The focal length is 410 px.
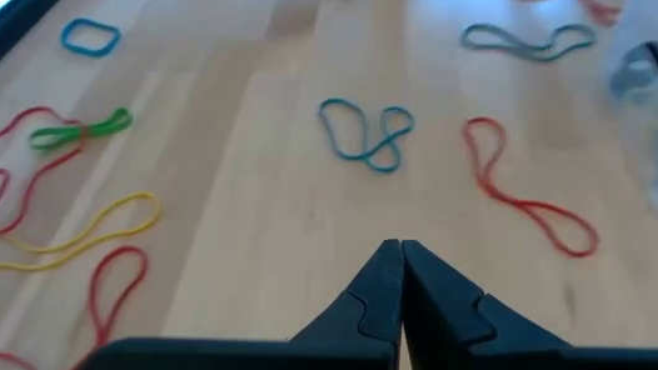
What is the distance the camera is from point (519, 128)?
319 mm

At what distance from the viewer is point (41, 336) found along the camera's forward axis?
0.768 feet

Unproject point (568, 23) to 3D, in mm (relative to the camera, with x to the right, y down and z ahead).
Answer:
(251, -170, 409)

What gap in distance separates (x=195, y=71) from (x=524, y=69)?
30.3 cm

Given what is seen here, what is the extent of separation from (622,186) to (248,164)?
274mm

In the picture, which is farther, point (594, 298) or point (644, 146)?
point (644, 146)

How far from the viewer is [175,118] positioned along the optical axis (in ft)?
1.11

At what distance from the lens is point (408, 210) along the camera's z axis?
27.5 cm

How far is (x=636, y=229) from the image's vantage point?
258mm

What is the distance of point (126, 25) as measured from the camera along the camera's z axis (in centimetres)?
42.8

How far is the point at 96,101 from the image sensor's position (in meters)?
0.36

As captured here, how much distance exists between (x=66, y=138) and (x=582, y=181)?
0.39 meters

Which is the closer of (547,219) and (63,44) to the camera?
(547,219)

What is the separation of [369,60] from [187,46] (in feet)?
0.58

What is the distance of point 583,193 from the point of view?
0.28 m

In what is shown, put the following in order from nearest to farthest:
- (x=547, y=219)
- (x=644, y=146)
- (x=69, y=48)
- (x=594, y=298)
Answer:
(x=594, y=298), (x=547, y=219), (x=644, y=146), (x=69, y=48)

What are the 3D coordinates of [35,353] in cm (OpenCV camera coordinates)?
(-16.1, 9.3, 22.9)

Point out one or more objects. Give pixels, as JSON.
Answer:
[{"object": "red band", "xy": [524, 203]}, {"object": "teal band", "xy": [362, 134]}]
